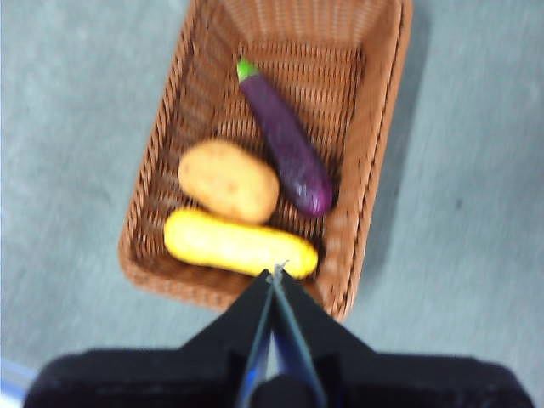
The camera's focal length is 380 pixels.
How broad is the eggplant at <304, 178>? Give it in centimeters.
About 3.3 cm across.

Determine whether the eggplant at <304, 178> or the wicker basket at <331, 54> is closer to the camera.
Closer: the eggplant

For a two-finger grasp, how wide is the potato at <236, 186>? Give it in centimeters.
5.6 cm or so.

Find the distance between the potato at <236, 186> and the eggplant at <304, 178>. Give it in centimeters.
Roughly 5.6 cm in a straight line.

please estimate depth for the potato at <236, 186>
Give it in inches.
It's roughly 11.7 in from the lens.

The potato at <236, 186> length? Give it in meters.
I make the potato at <236, 186> about 0.087 m.

